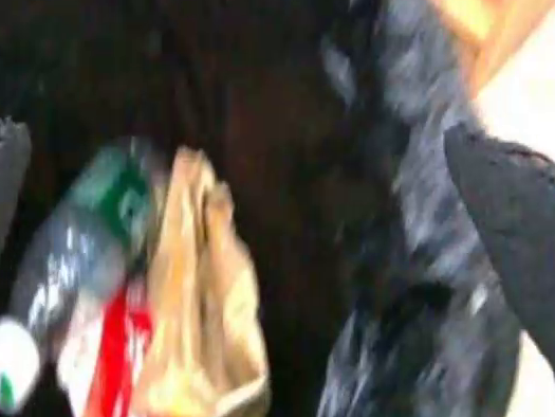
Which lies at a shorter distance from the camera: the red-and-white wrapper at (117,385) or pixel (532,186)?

pixel (532,186)

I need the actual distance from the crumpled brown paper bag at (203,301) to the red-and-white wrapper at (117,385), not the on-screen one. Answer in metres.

0.063 metres

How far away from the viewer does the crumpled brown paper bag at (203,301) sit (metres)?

0.316 metres

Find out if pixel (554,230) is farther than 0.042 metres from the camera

yes

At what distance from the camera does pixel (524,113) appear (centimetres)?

71.0 centimetres

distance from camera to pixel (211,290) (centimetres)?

31.8 centimetres

